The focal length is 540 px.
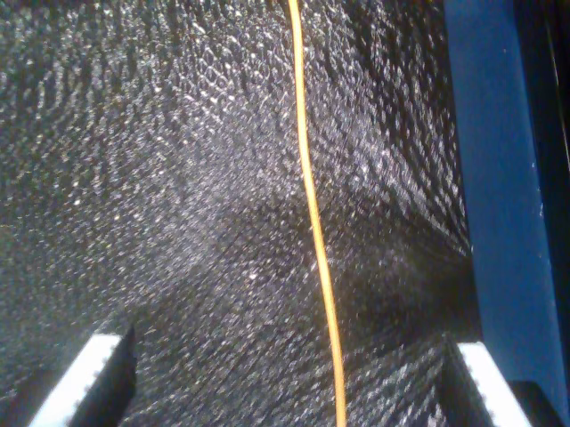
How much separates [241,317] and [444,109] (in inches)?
8.12

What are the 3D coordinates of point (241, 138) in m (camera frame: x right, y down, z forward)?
(-0.035, -0.051, 0.379)

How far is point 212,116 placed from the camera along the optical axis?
0.38 m

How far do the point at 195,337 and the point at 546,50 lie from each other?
1.118 ft

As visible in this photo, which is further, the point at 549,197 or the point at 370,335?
the point at 549,197

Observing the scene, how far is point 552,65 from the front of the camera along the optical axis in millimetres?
418

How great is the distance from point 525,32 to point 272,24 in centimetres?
21.3

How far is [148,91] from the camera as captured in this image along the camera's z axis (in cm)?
37.9

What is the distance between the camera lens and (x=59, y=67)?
37.8 centimetres

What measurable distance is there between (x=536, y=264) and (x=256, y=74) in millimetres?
252

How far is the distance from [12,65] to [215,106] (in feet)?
0.47

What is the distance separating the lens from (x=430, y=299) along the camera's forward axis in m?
0.37

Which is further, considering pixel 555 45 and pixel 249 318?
pixel 555 45

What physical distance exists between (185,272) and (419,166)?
0.18 meters

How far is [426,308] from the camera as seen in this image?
36.7cm

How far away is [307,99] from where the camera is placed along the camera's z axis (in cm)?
38.7

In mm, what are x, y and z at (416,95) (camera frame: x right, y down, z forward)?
(90, -84, 394)

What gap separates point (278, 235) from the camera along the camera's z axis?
0.37 metres

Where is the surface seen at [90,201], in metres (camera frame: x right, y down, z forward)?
(-0.134, -0.007, 0.365)

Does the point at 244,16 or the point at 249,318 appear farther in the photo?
the point at 244,16

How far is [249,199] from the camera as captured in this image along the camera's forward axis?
1.223 ft
